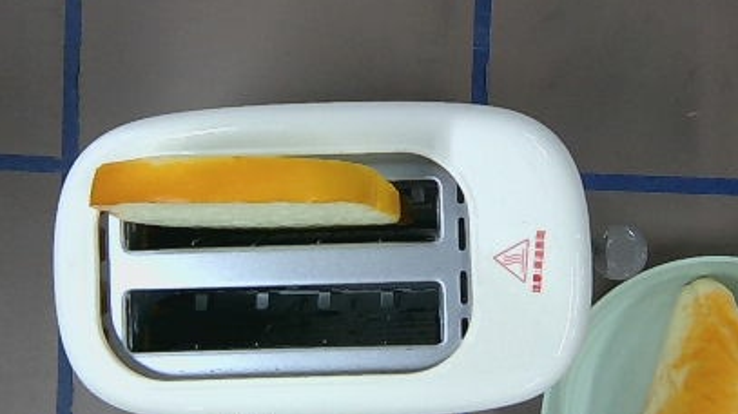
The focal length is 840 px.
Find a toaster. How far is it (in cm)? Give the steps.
Pixel: (450, 309)
Edges: (56, 270), (590, 252)
Size in the image = sqrt((590 - 56)^2 + (270 - 252)^2) = 534 px
Actual size ≈ 22.3 cm
Distance from the camera = focal length * actual size / size in the image = 840 * 22.3 / 534 = 35.1 cm
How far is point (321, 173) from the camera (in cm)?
28.2
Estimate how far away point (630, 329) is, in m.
0.505
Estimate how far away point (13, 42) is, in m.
0.507
